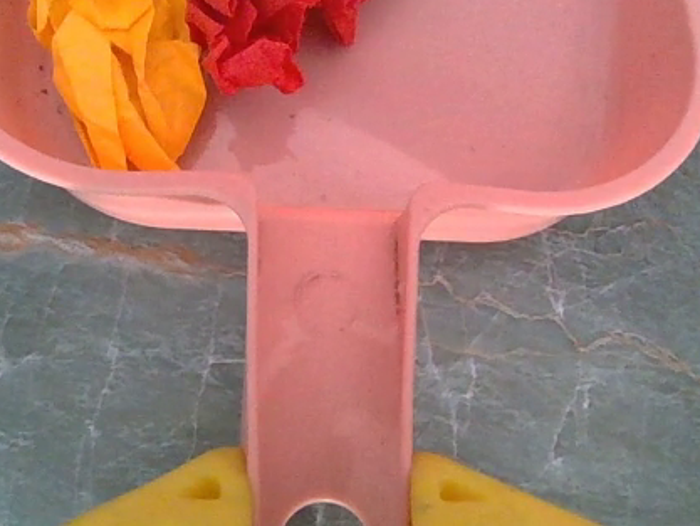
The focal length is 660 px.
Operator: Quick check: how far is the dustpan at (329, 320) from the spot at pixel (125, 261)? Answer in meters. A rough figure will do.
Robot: 0.05 m
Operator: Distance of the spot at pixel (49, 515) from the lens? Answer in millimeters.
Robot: 122 mm
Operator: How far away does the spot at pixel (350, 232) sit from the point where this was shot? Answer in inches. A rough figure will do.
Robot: 4 in
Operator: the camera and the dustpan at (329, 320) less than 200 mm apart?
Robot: yes
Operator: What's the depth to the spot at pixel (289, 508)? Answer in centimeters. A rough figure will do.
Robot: 9 cm
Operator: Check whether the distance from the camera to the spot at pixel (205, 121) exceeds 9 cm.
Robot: yes
